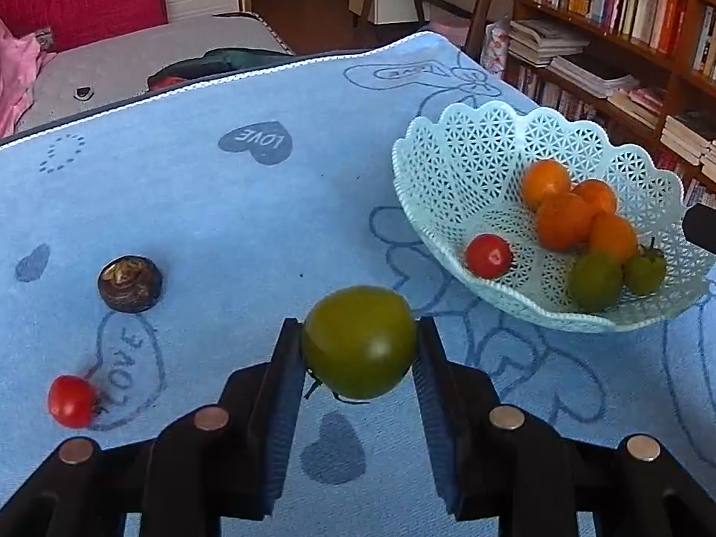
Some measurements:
(1) Suppose the picture is reflected across a vertical line. Would the green tomato @ (360, 332) then sit to the right or left of the small red tomato @ (488, 255)?
(a) left
(b) right
Solution: b
(2) After rotating the image a quarter turn to the left, would the green tomato @ (360, 332) sit below or above the small red tomato @ (488, 255)?
(a) above
(b) below
Solution: b
(3) A robot must accept the correct claim about distance to the camera. Which does it accept: the small red tomato @ (488, 255) is nearer or the green tomato @ (360, 332) is nearer?
(a) the small red tomato is nearer
(b) the green tomato is nearer
Solution: b
